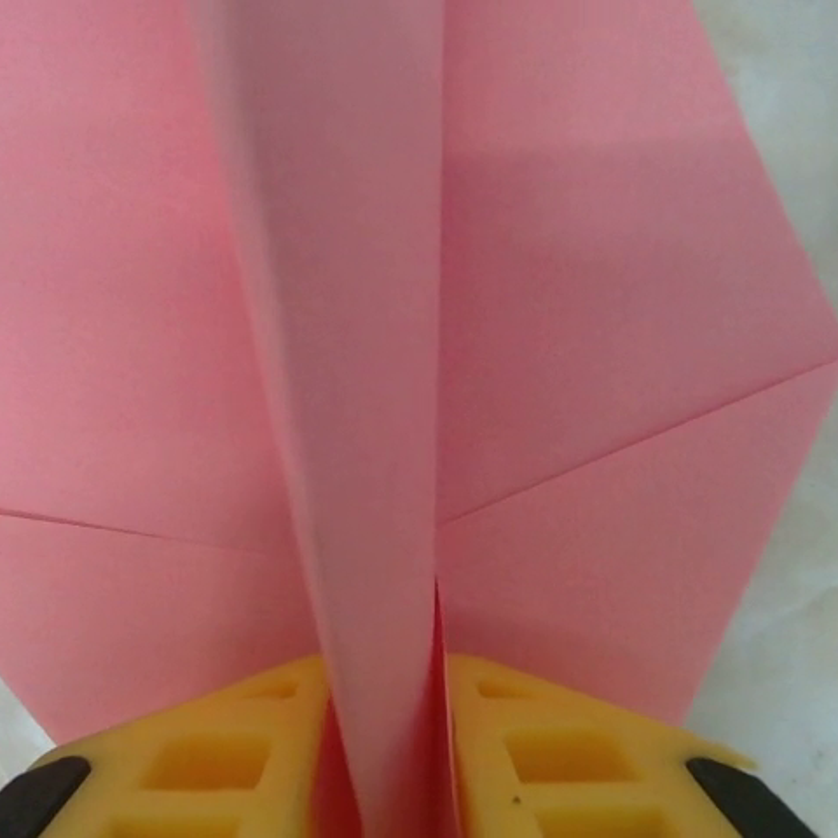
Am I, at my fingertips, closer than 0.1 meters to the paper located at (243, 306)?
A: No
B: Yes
B: Yes

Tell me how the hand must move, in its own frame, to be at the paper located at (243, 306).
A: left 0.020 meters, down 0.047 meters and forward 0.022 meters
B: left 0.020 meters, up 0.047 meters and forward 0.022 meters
B: left 0.020 meters, up 0.047 meters and forward 0.022 meters

